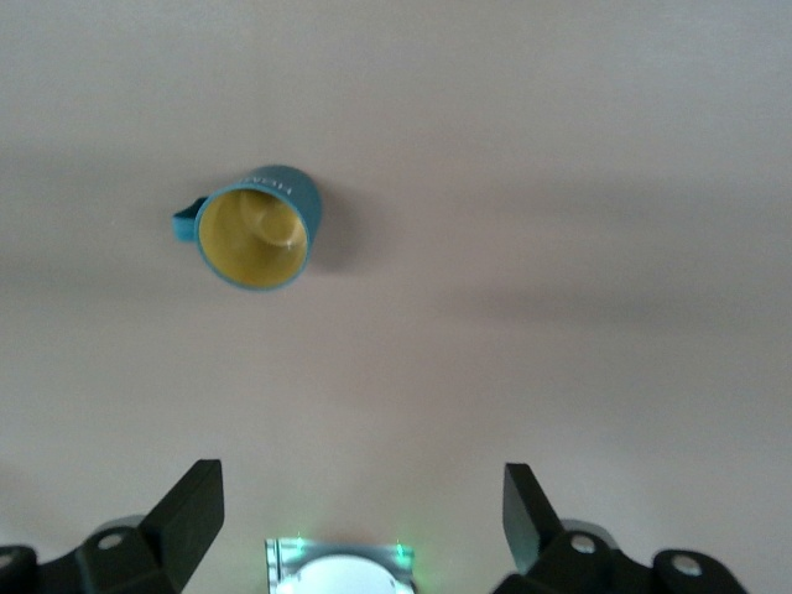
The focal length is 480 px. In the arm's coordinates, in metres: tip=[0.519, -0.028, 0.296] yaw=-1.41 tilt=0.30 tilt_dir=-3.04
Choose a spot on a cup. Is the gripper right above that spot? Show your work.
Cup: pixel (254, 228)
Spot straight below the gripper: (388, 230)
Offset right in the picture ≈ -0.124 m
Offset up in the picture ≈ 0.003 m
Picture right, in the arm's axes = (cos(yaw), sin(yaw)) = (cos(-1.41), sin(-1.41)) = (0.160, -0.987)
Picture up, in the arm's axes = (-sin(yaw), cos(yaw)) = (0.987, 0.160)
Move = offset right * picture right + offset up * picture up = -0.124 * (0.160, -0.987) + 0.003 * (0.987, 0.160) = (-0.017, 0.123) m
New position = tip + move = (0.519, -0.028) + (-0.017, 0.123) = (0.502, 0.095) m
Length of the move = sqrt((-0.017)^2 + 0.123^2) = 0.124 m
Lined up (within 0.02 m)? 0.124 >= 0.02, so no
